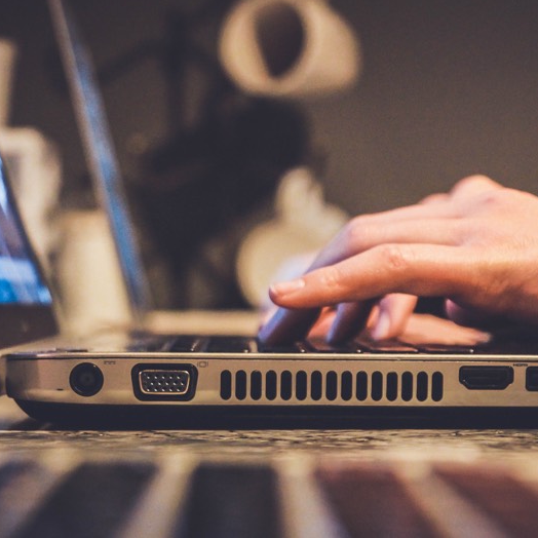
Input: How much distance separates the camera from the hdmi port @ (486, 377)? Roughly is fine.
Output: About 0.31 m.
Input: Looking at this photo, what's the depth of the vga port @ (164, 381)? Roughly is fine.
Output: Its depth is about 0.31 m.
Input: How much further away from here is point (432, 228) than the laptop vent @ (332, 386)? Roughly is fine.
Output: It's 0.08 m deeper.
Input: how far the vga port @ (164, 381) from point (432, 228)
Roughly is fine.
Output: Somewhere around 0.13 m.
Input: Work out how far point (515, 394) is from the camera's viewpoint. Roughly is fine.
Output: It's 0.31 m away.
